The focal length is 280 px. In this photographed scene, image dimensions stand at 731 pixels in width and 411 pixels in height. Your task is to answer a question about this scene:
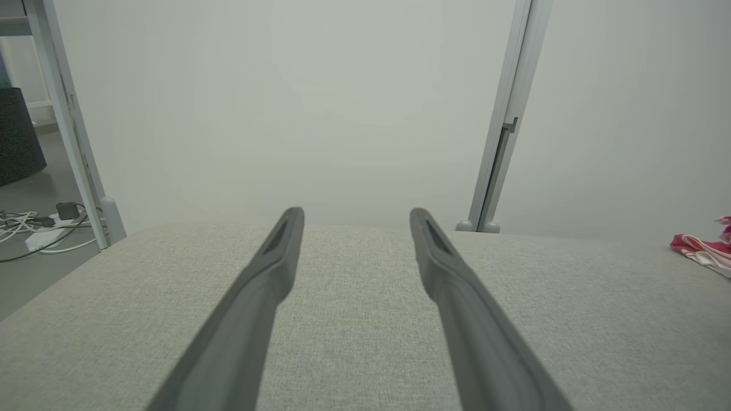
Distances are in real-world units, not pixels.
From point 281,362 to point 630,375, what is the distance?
269mm

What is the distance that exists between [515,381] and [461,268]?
1.12 inches

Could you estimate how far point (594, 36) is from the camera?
0.545 m

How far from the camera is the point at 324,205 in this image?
73.8 cm

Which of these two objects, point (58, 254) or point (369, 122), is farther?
point (58, 254)

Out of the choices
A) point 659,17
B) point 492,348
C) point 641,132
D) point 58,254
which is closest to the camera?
point 492,348

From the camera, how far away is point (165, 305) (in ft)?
0.860

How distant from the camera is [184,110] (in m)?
0.657

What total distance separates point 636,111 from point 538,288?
1.917ft

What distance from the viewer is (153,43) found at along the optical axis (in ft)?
1.964

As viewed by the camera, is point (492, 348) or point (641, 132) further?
point (641, 132)

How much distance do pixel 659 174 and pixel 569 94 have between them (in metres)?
0.328

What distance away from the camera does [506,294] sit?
285 mm

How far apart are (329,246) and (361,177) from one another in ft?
1.148

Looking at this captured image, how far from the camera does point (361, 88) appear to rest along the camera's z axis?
0.613m

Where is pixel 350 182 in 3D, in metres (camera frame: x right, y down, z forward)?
(-0.038, -0.031, 0.705)

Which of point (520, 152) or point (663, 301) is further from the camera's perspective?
point (520, 152)

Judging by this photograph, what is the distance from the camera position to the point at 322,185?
2.343 ft

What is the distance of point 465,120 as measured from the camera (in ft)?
2.059

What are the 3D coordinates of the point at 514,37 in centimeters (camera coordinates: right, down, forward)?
(30.0, -31.7, 55.8)

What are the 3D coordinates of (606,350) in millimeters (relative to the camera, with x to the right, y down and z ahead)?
(202, 132, 226)

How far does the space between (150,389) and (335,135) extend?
552 mm

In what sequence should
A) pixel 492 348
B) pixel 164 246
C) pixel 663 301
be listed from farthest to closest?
pixel 164 246 → pixel 663 301 → pixel 492 348
